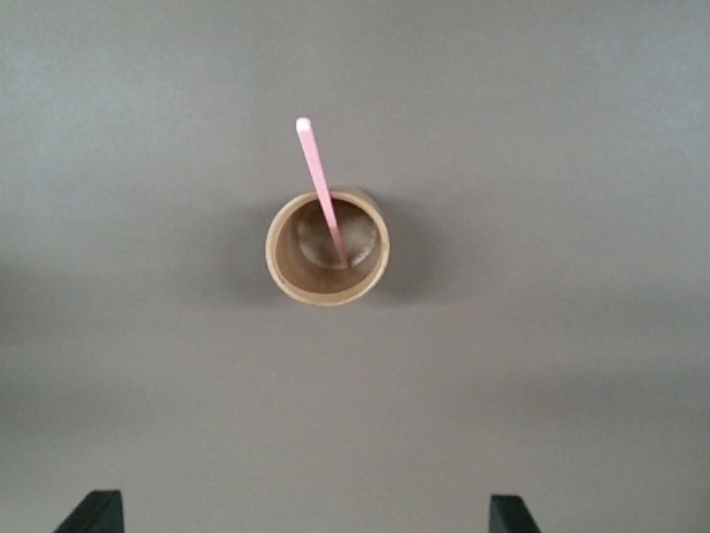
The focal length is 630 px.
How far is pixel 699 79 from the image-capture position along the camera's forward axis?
50.7 centimetres

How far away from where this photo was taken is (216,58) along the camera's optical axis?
0.52 meters

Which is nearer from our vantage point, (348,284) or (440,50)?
(348,284)

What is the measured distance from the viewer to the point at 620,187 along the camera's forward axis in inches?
20.62

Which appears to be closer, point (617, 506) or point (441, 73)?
point (441, 73)

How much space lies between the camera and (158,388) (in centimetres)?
57.3

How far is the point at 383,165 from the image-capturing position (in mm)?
530

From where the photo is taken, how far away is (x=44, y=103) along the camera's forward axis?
533 millimetres

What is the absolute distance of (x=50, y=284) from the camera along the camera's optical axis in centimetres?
56.0

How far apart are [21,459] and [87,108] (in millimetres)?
340

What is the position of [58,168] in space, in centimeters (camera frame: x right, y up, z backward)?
(-25.8, 8.5, -54.2)

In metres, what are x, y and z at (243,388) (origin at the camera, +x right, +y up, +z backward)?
(-0.102, -0.113, -0.569)

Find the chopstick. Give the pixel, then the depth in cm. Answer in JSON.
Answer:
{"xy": [322, 192], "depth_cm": 39.7}

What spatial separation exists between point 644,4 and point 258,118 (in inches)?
12.81

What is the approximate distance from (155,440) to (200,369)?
0.09 metres

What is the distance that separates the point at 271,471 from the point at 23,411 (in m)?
0.24

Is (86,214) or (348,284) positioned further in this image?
(86,214)

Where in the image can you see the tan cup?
[329,247]

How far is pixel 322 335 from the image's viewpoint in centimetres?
55.7
